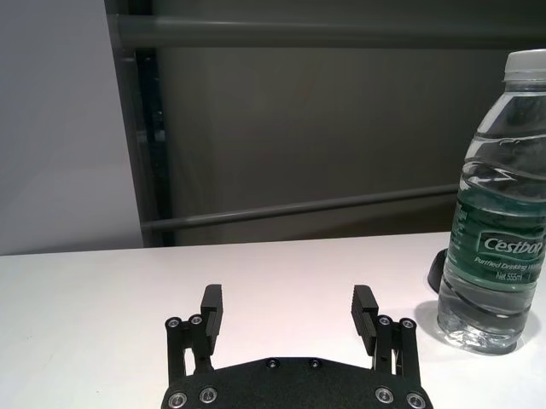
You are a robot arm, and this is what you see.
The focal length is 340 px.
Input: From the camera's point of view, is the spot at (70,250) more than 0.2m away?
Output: yes
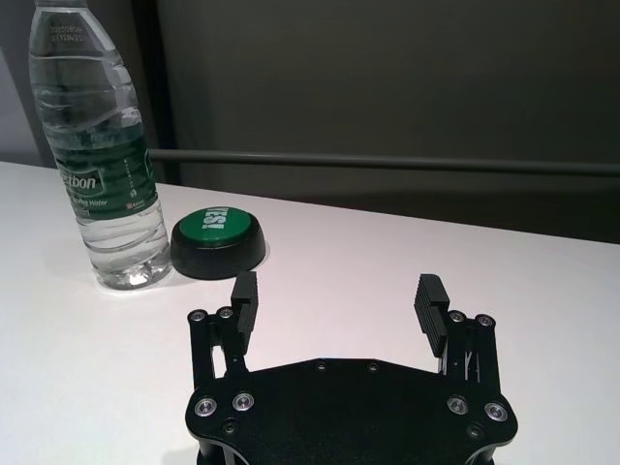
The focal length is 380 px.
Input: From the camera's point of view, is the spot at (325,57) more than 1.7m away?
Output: no
